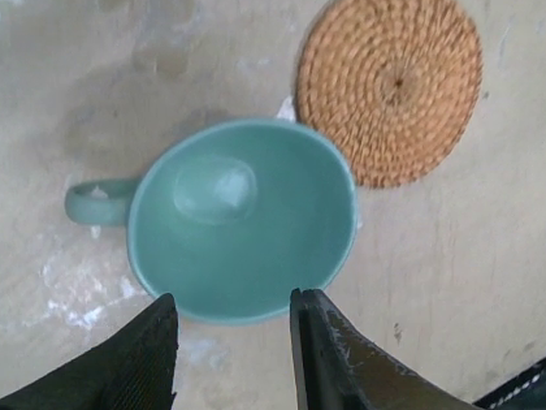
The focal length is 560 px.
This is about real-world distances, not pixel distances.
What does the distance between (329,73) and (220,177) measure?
7.3 cm

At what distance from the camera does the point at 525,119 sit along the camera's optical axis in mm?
329

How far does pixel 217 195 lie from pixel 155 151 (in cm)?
3.7

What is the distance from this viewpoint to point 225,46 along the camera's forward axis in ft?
0.840

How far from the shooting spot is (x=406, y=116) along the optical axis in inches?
11.57

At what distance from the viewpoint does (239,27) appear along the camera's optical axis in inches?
10.07

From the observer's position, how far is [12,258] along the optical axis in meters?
0.253

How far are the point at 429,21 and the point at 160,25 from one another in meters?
0.135

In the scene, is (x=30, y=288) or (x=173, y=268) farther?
(x=30, y=288)

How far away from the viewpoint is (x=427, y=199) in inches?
12.67

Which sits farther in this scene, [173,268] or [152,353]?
[173,268]

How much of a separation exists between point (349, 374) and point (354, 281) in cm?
23.8

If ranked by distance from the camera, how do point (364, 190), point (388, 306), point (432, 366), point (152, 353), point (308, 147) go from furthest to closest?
point (432, 366) > point (388, 306) > point (364, 190) > point (308, 147) > point (152, 353)

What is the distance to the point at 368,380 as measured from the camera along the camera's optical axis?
0.276 feet

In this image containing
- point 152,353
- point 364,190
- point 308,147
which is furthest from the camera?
point 364,190

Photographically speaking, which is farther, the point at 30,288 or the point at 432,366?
the point at 432,366

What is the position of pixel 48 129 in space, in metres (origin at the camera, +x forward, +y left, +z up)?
(0.241, 0.097, 0.033)

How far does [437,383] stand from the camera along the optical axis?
372mm

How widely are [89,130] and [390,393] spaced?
0.204 meters

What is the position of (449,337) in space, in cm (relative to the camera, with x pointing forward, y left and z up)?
(36.3, -11.5, -8.6)

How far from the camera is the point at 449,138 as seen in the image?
30.8 cm

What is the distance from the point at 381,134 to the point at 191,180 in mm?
102

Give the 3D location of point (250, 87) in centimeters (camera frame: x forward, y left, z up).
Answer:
(26.6, 1.1, 5.6)
